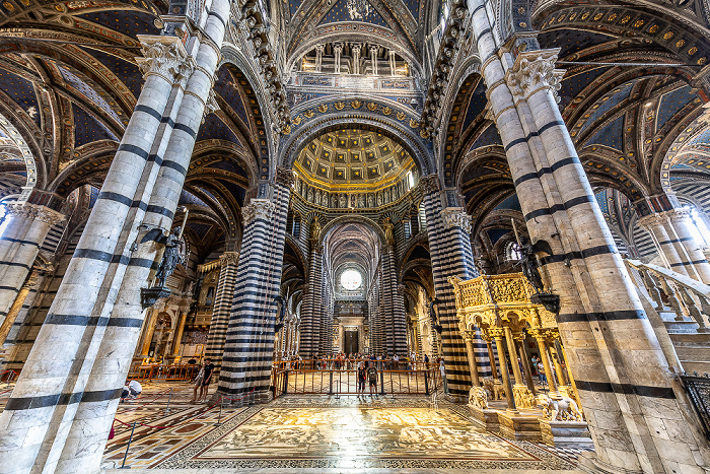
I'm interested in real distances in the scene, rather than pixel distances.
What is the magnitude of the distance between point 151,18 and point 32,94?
7.92 meters

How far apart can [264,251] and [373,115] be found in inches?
361

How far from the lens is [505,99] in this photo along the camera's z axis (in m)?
5.63

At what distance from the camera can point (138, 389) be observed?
378 cm

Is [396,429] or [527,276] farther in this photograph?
[396,429]

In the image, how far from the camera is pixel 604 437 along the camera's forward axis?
11.5 feet

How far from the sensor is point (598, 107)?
10.8 metres

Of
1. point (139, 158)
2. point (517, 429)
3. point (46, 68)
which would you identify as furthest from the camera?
point (46, 68)

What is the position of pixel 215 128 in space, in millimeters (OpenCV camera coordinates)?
(-6267, -4877, 12070)

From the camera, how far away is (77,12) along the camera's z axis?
784 centimetres

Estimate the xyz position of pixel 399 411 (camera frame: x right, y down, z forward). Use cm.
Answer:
(120, 475, 731)

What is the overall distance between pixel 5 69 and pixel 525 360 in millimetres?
20134

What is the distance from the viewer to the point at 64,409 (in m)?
3.10

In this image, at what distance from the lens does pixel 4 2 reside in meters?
7.30

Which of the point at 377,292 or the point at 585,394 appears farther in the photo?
the point at 377,292

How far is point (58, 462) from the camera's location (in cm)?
301

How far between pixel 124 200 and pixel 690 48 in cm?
1431

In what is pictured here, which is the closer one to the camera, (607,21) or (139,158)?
(139,158)

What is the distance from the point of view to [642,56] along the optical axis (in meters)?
8.62

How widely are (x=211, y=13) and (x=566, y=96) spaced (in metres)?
12.2

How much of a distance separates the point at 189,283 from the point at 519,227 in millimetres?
27178

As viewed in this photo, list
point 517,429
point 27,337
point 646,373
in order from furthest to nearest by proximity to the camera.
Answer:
point 27,337 > point 517,429 > point 646,373

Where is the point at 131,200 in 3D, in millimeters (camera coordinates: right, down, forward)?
(-3474, -567, 4172)
